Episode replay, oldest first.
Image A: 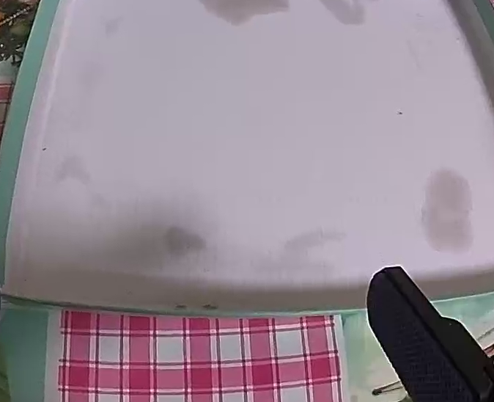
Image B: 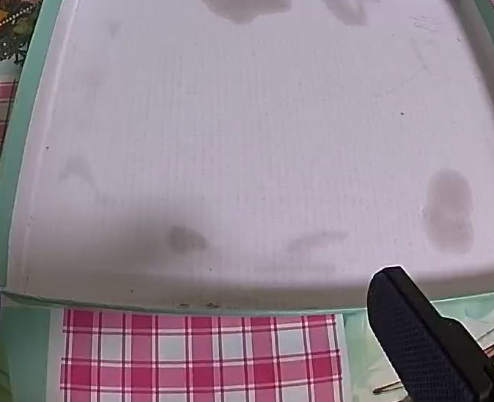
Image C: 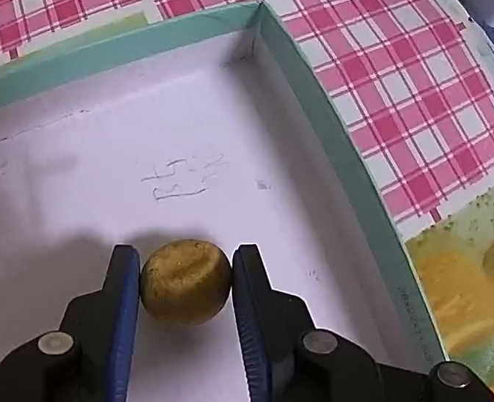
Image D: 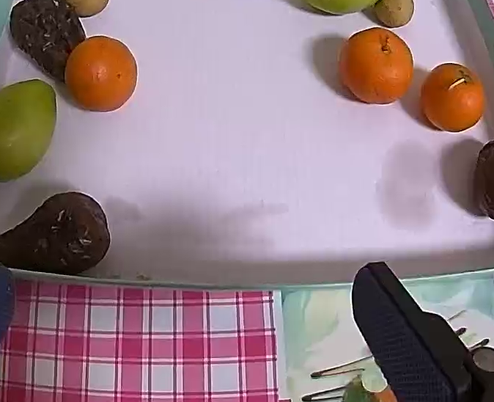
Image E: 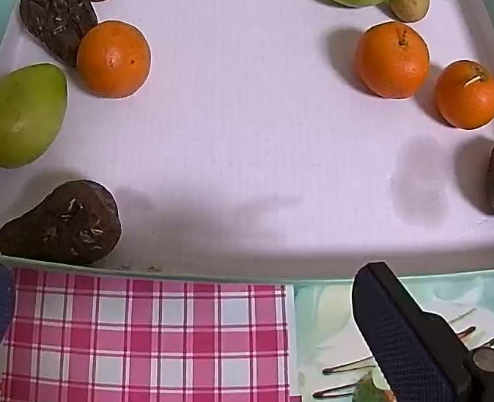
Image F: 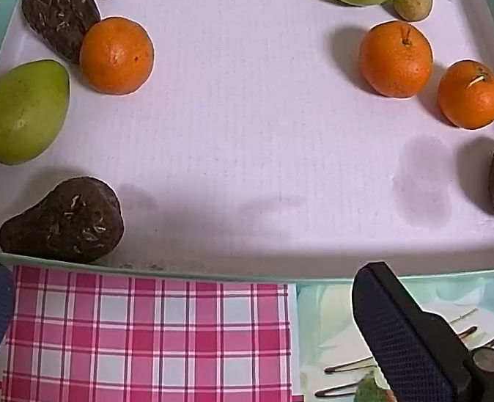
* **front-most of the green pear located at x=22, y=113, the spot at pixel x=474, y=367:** The spot at pixel x=474, y=367
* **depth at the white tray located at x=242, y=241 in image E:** 20 cm
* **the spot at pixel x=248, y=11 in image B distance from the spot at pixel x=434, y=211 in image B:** 16 cm
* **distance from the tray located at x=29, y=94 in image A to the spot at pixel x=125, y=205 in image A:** 7 cm
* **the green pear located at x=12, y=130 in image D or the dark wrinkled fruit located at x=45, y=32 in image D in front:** The green pear
